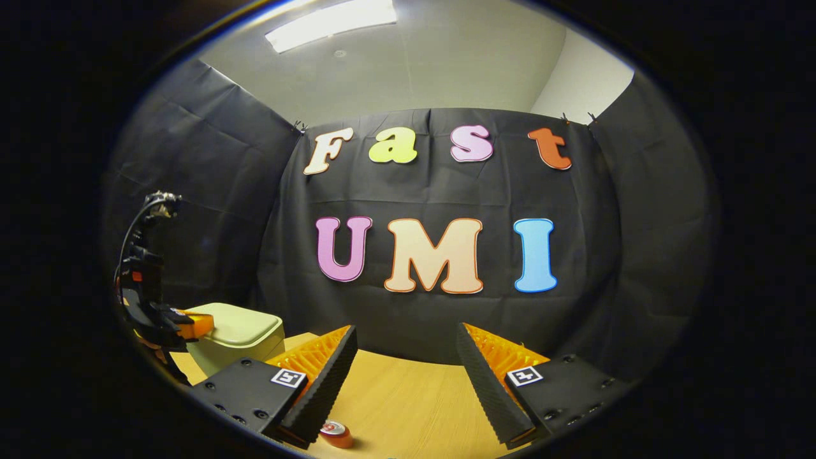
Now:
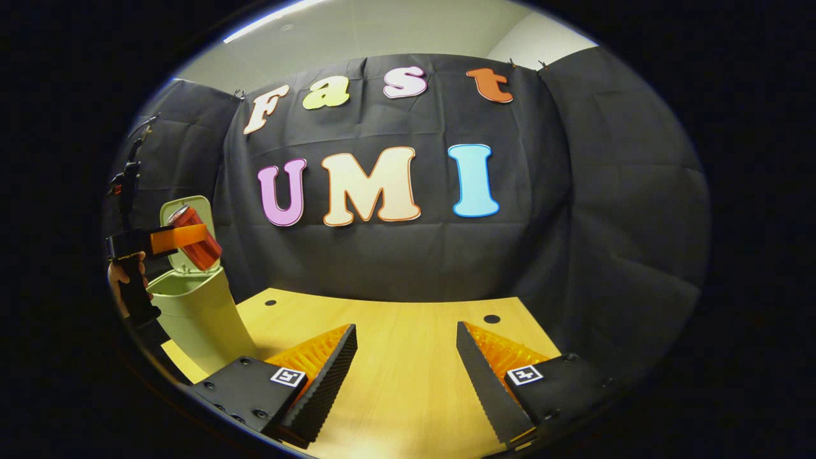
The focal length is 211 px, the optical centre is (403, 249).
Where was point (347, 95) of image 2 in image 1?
[414, 153]
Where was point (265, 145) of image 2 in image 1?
[327, 193]
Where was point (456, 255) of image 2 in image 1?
[511, 328]
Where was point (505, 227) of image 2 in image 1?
[559, 300]
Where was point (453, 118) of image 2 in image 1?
[519, 189]
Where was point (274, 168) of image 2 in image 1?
[335, 220]
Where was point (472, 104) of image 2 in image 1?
[535, 172]
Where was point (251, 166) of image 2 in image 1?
[309, 211]
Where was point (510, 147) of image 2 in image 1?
[570, 220]
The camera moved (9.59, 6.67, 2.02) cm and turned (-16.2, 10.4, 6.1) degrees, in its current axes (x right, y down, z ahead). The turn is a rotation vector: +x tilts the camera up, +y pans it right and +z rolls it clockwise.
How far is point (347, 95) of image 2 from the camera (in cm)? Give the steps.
In image 1: (414, 153)
Lens distortion: too large to triangulate
Depth by eye ≈ 70.3 cm
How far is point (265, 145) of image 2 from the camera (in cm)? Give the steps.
In image 1: (327, 193)
Lens distortion: too large to triangulate
Depth by eye ≈ 79.5 cm
